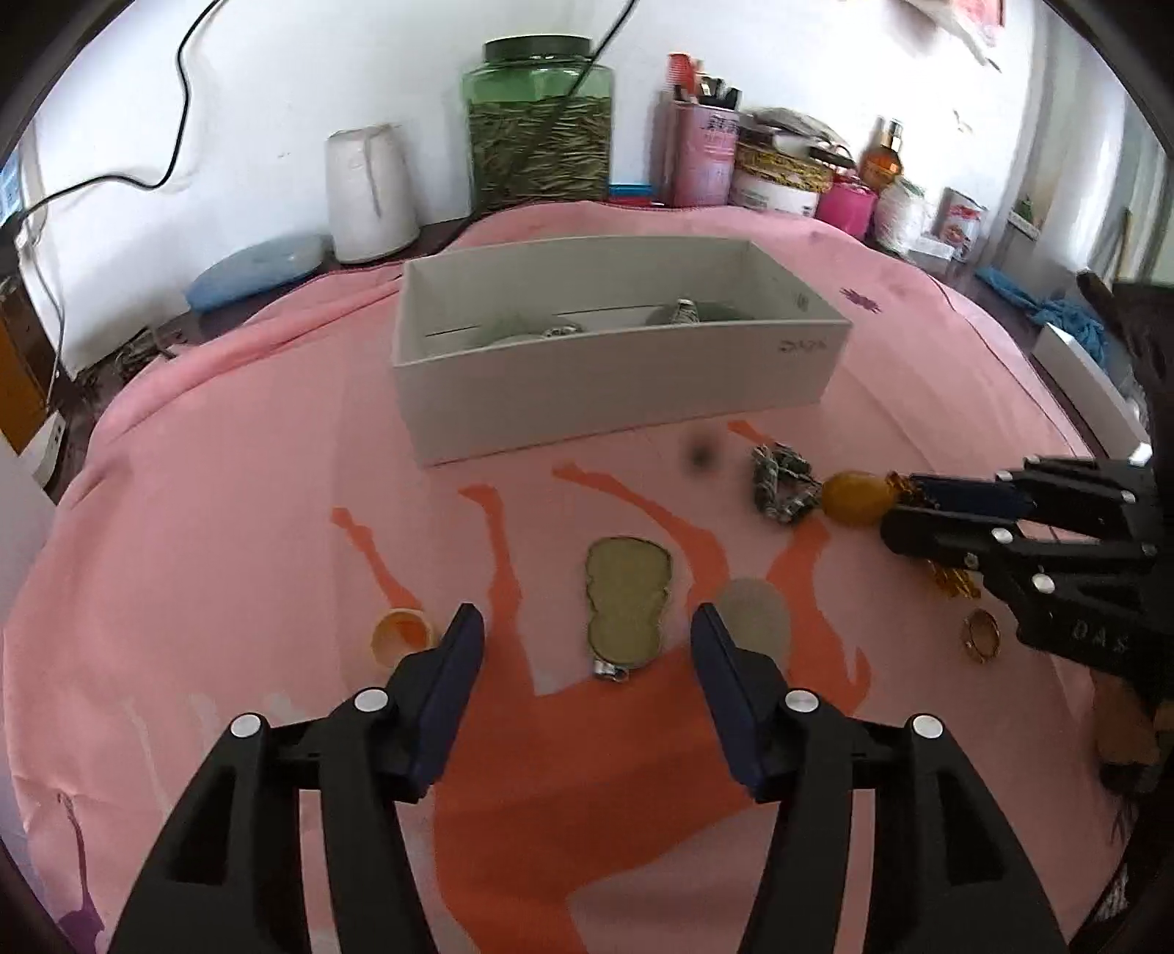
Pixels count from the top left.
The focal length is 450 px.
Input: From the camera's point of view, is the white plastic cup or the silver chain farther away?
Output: Of the silver chain and the white plastic cup, the more distant from the viewpoint is the white plastic cup.
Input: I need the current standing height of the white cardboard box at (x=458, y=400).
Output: The white cardboard box at (x=458, y=400) rises 0.04 m from the table.
